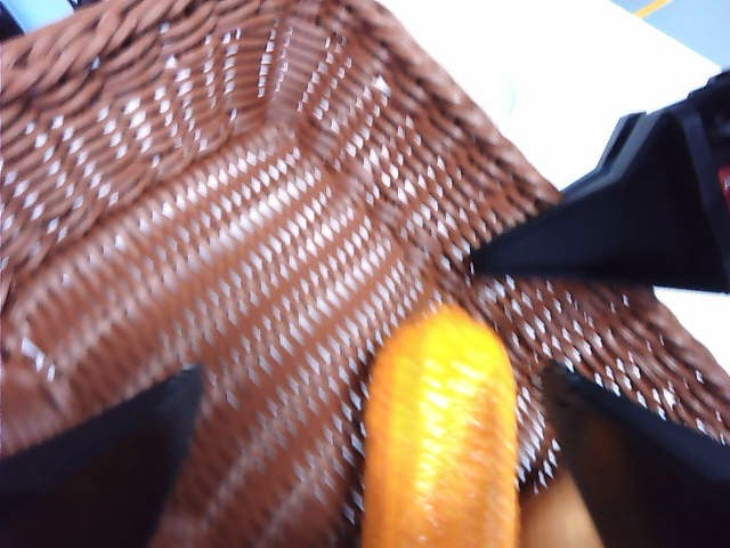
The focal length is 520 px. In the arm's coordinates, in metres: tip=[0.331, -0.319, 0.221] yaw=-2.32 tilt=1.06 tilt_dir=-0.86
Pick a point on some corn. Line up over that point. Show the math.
Corn: pixel (439, 413)
Where the gripper would land: (329, 492)
Error right in the picture ≈ 0.031 m
Error up in the picture ≈ 0.012 m
Picture right, in the arm's axes = (cos(yaw), sin(yaw)) = (cos(-2.32), sin(-2.32)) = (-0.681, -0.732)
Picture up, in the arm's axes = (-sin(yaw), cos(yaw)) = (0.732, -0.681)
Move = error right × picture right + error up × picture up = 0.031 × (-0.681, -0.732) + 0.012 × (0.732, -0.681) = (-0.012, -0.031) m
Target = tip + move = (0.331, -0.319) + (-0.012, -0.031) = (0.319, -0.350) m
Distance to move = √((-0.012)² + (-0.031)²) = 0.033 m
Lined up before the move (within 0.02 m)? 0.033 ≥ 0.02, so no
